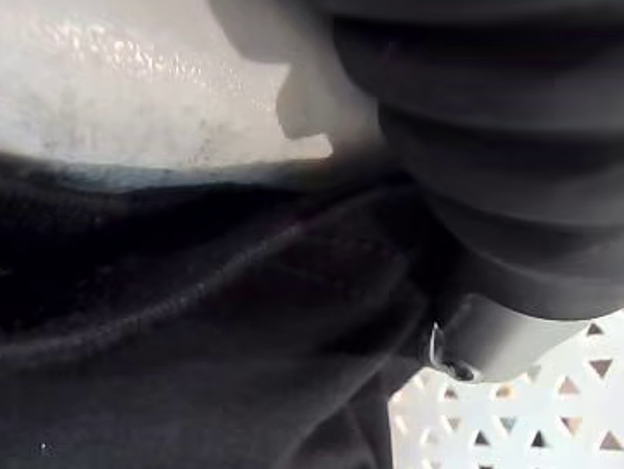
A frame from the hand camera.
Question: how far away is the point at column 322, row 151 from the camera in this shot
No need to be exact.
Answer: 0.08 m

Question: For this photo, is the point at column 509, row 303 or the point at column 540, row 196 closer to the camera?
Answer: The point at column 540, row 196

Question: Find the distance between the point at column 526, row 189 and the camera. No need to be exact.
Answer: 0.07 m

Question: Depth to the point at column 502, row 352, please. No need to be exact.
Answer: 0.10 m

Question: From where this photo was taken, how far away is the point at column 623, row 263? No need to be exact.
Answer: 0.07 m

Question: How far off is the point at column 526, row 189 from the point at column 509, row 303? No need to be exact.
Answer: 0.03 m

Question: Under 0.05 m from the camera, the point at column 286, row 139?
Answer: Nope

